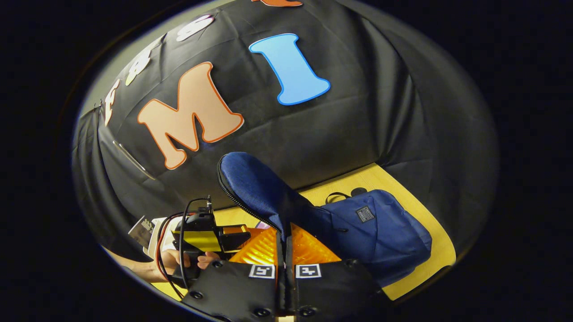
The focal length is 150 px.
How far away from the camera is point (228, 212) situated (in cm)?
59.0

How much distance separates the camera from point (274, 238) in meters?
0.104

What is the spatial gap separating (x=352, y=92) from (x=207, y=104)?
0.454 meters

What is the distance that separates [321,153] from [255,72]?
36.9 cm

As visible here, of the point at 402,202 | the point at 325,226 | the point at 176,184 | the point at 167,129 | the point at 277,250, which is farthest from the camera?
the point at 176,184

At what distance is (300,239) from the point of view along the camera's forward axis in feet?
0.339

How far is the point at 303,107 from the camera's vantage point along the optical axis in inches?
15.59

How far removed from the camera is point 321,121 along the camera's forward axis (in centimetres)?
42.2

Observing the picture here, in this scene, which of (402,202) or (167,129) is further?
(167,129)

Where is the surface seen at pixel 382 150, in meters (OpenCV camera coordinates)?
(0.389, -0.069, 0.491)

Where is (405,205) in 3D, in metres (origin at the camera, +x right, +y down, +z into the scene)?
(0.336, 0.131, 0.287)

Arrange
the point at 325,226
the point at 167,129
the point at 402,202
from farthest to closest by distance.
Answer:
the point at 167,129
the point at 402,202
the point at 325,226

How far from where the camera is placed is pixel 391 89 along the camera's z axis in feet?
1.133

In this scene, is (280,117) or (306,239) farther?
(280,117)

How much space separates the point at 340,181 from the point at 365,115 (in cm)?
29.5

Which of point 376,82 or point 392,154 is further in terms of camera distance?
point 392,154

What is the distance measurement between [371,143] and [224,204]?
0.679 m

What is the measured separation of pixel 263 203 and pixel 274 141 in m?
0.347

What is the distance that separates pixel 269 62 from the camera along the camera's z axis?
12.49 inches

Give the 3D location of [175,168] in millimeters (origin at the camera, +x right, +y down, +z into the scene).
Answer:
(-435, 17, 434)

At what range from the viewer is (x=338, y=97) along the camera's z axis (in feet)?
1.259

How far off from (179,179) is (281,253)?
22.92 inches

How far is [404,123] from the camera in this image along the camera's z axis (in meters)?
0.409
